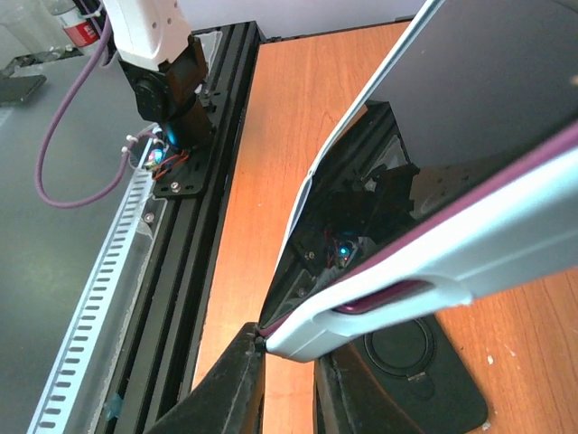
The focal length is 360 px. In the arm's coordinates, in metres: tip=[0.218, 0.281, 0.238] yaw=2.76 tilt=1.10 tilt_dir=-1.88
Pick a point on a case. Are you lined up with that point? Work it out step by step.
Case: at (433, 263)
Going straight down, the gripper lands at: (294, 335)
Error right in the picture ≈ 0.025 m
Error up in the picture ≈ -0.009 m (measured parallel to the ground, though from here the point appears above the landing spot)
Picture right, in the arm's axes = (cos(yaw), sin(yaw)) = (cos(2.76), sin(2.76)) = (-0.928, 0.372)
Picture up, in the arm's axes = (-sin(yaw), cos(yaw)) = (-0.372, -0.928)
Move = error right × picture right + error up × picture up = 0.025 × (-0.928, 0.372) + (-0.009) × (-0.372, -0.928) = (-0.020, 0.018) m
Goal = tip + move = (0.218, 0.281) + (-0.020, 0.018) = (0.198, 0.299) m
Length of the move = √((-0.020)² + 0.018²) = 0.027 m
Lined up (within 0.02 m)? 0.027 ≥ 0.02, so no
